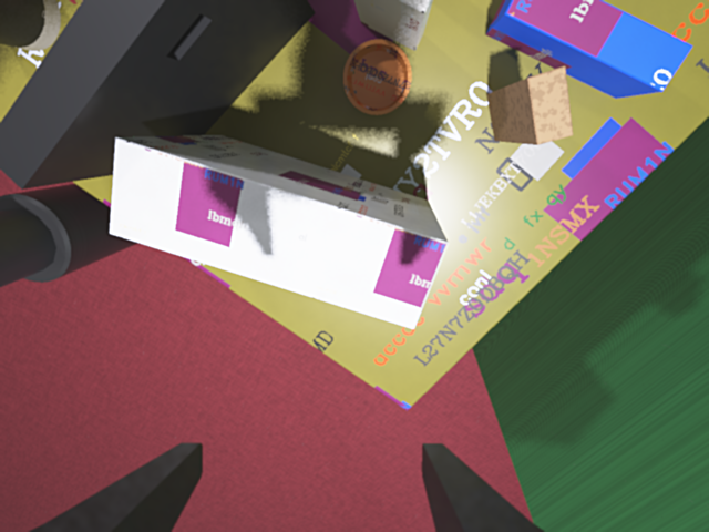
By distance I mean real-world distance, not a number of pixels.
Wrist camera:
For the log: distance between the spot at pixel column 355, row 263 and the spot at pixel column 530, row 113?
0.133m
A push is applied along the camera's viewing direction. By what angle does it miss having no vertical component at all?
70°
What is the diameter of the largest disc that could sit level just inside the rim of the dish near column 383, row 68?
0.047m
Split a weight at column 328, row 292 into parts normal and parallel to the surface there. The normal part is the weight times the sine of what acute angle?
90°
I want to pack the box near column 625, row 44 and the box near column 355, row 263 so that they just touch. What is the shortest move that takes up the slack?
0.131m
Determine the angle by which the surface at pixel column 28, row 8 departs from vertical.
0°
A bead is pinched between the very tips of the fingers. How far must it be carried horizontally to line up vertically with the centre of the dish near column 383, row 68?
0.132m
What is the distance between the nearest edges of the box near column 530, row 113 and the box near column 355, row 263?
0.072m
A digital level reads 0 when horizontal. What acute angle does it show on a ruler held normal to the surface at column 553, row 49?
0°
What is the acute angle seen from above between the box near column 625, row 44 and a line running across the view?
24°
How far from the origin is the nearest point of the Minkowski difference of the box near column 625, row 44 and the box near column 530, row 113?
0.023m
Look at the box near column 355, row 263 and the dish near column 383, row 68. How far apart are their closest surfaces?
0.053m
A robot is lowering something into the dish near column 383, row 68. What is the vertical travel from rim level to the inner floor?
0.013m
